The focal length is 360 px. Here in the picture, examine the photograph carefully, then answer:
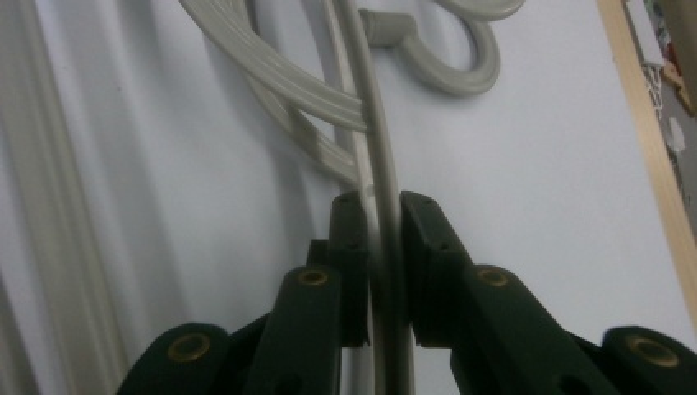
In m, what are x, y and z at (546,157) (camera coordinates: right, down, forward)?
(0.105, -0.021, 0.188)

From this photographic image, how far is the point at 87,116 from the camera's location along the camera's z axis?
0.320ft

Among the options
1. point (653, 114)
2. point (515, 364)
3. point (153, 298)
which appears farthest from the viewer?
point (653, 114)

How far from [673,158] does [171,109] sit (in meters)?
2.312

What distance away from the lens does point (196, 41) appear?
11.5 cm

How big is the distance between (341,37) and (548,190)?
0.439 ft

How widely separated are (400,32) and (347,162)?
0.220 ft

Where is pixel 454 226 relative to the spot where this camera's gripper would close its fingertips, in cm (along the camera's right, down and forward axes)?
(3.6, 0.6, 3.8)

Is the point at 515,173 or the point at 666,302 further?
the point at 666,302

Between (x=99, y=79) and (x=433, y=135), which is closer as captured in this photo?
(x=99, y=79)

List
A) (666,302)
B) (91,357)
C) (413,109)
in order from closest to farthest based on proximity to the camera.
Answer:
(91,357) → (413,109) → (666,302)

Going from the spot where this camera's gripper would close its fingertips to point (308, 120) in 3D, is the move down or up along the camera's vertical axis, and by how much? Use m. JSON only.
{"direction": "up", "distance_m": 0.028}

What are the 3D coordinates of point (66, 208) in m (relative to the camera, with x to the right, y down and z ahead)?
(-0.068, 0.003, 0.086)

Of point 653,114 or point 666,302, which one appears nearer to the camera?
point 666,302

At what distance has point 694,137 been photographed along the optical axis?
6.094 ft

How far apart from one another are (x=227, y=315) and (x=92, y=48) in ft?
0.281

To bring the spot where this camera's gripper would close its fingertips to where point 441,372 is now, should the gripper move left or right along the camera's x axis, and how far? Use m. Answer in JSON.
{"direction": "right", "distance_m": 0.024}

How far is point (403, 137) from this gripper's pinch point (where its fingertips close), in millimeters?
48

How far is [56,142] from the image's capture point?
92 mm

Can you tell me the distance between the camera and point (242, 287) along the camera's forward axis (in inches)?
4.24

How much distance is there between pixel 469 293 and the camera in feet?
0.213

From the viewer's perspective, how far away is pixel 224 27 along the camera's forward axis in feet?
0.271

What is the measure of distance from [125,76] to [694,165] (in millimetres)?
2486

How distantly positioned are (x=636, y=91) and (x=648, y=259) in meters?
0.151

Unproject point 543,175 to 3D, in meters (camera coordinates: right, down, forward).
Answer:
(0.101, -0.011, 0.184)

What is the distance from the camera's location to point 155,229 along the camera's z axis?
100mm

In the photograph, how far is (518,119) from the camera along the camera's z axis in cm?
18.3
